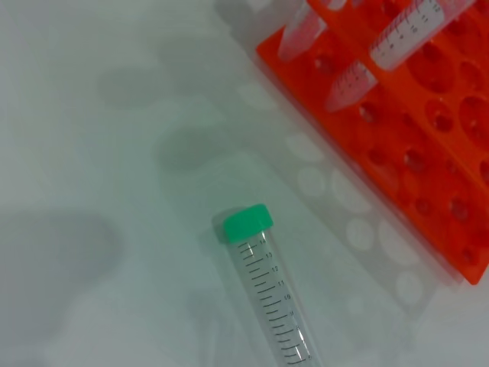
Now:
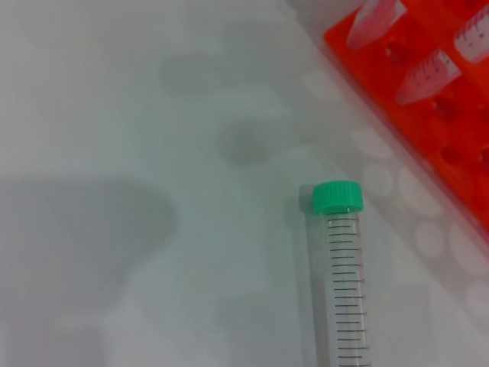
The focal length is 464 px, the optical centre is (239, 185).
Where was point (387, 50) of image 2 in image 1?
[317, 62]
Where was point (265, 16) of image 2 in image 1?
[200, 31]
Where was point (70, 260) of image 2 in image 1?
[11, 269]
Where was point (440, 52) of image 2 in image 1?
[358, 62]
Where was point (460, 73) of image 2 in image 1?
[376, 80]
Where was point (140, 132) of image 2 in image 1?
[80, 143]
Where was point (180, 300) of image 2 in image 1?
[123, 303]
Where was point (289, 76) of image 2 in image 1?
[225, 87]
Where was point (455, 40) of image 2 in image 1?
[371, 50]
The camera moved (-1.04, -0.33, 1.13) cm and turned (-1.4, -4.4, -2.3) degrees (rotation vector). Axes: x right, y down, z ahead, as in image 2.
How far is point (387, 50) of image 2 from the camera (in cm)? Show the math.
Match in image 1: (317, 62)
Lens distortion: small
With the camera's turn undone = (317, 62) rotated by (1.4, 4.4, 2.3) degrees = (360, 52)
Disparity in x = 360 - 387 = -27 px
Pixels from centre = 360 - 239 = 121 px
Depth = (focal length * move right - pixels from centre * move ahead) / disparity = (464 * (-1.04) - 121 * 1.13) / (-27) = (-482.56 - 136.73) / (-27) = -619.29 / (-27) = 22.9 cm
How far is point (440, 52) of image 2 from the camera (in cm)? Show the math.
Match in image 1: (358, 62)
Lens distortion: small
With the camera's turn undone = (358, 62) rotated by (1.4, 4.4, 2.3) degrees = (403, 52)
Disparity in x = 403 - 440 = -37 px
Pixels from centre = 403 - 239 = 164 px
Depth = (focal length * move right - pixels from centre * move ahead) / disparity = (464 * (-1.04) - 164 * 1.13) / (-37) = (-482.56 - 185.32) / (-37) = -667.88 / (-37) = 18.1 cm
